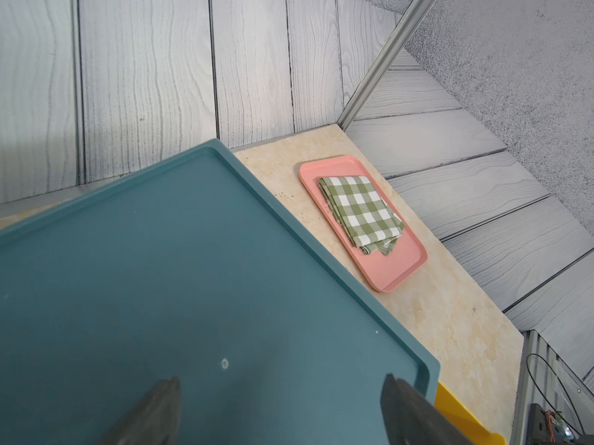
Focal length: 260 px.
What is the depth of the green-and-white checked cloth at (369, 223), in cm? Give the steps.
True size ≈ 19.2 cm
Opposite edges: (333, 177), (391, 250)
Apparent size = √((391 − 333)² + (250 − 177)²) = 93 px
Distance = focal length × true size / apparent size = 260 × 19.2 / 93 = 53.7 cm
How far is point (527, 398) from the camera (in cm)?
50.1
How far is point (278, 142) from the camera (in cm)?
57.0
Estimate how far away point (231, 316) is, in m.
0.12
